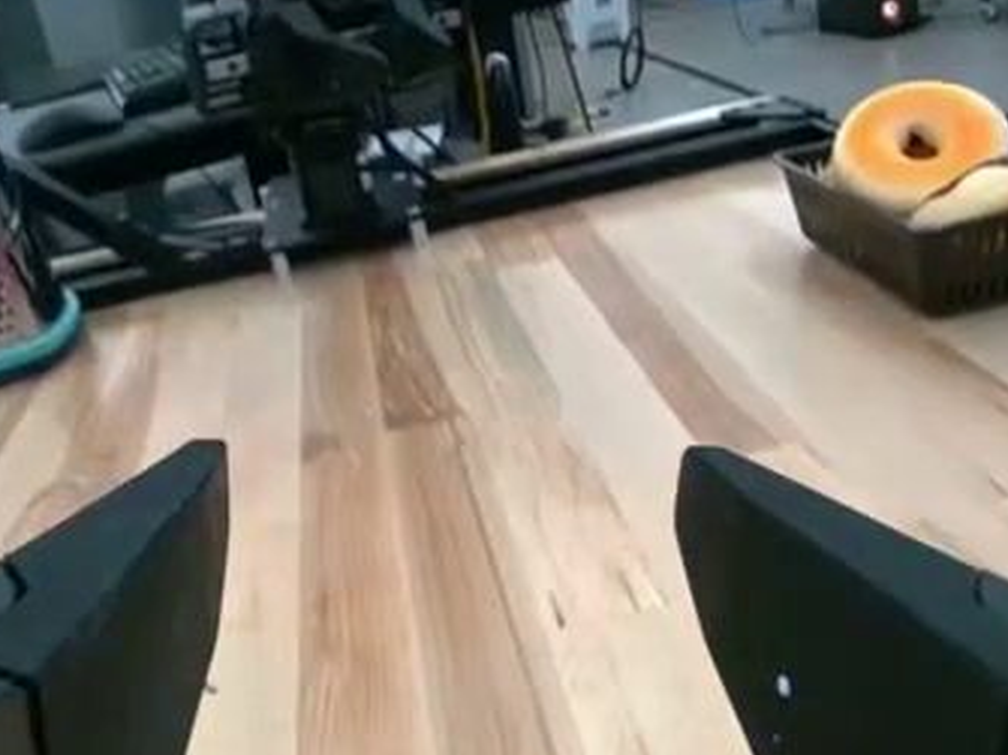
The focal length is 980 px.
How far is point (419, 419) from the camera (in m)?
0.494
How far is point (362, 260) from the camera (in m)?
0.735
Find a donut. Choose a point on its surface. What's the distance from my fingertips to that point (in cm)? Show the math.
Where the fingertips would meet: pixel (461, 485), depth ~ 10.9 cm
Donut: pixel (922, 130), depth ~ 51.0 cm
Ahead = object depth - fingertip depth = 51.0 - 10.9 = 40.1 cm
Right of the fingertips ~ 28.0 cm
Down from the fingertips ~ -11.6 cm
Distance = sqrt(ahead**2 + right**2 + down**2) = sqrt(40.1**2 + 28.0**2 + (-11.6)**2) = 50.3 cm
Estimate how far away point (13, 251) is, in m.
0.666
